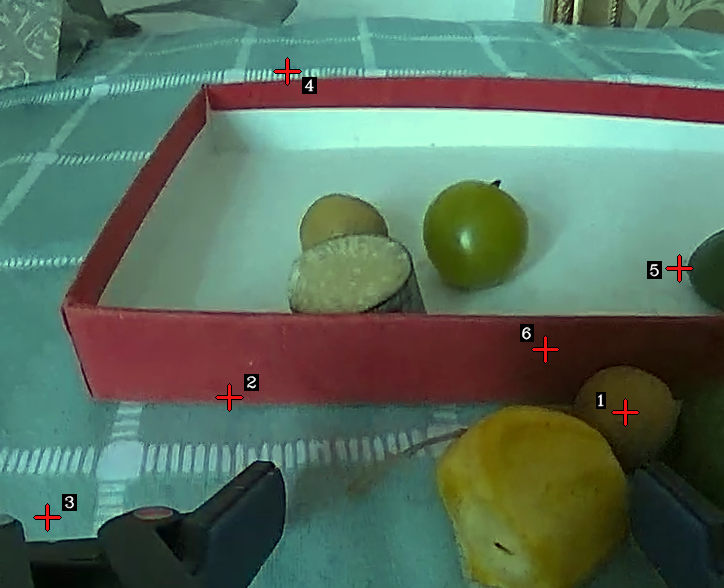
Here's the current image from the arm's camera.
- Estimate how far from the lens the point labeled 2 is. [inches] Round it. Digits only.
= 8
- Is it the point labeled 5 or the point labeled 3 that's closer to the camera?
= point labeled 3
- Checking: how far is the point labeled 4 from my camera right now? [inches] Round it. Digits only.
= 18
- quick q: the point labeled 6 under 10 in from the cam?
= yes
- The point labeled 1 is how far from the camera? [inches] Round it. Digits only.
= 7
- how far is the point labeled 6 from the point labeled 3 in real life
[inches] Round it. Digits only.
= 5
